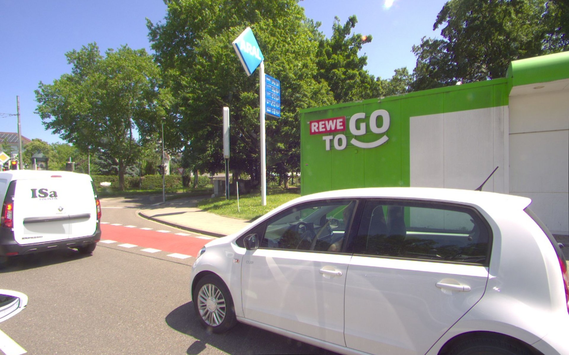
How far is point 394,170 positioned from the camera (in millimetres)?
8619

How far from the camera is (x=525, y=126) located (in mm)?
7140

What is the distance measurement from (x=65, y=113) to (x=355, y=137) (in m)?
39.7

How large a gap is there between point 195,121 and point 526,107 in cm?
2293

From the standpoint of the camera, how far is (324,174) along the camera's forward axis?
9.83 meters

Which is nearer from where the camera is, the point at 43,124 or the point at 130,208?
the point at 130,208

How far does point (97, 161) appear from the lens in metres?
58.9

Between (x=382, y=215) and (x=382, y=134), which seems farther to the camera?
(x=382, y=134)

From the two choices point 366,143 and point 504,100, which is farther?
point 366,143

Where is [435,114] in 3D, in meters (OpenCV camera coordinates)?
(4.15, -1.81, 8.01)

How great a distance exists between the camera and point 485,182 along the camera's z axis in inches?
292

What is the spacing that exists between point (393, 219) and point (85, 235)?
6175 millimetres

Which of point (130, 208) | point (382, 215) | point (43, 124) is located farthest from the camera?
point (43, 124)

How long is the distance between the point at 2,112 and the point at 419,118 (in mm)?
39792

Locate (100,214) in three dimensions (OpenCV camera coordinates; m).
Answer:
(-4.04, 0.67, 6.38)

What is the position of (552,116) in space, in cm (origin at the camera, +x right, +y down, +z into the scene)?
(634, -153, 690)

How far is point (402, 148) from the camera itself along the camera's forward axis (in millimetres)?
8474

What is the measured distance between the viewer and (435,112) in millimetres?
8020

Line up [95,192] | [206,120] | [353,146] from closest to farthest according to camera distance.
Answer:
[95,192], [353,146], [206,120]

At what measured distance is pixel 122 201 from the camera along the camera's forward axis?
24418 millimetres

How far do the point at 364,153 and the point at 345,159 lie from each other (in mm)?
631

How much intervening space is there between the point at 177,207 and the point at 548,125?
16248mm

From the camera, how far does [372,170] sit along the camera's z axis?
8.96 meters
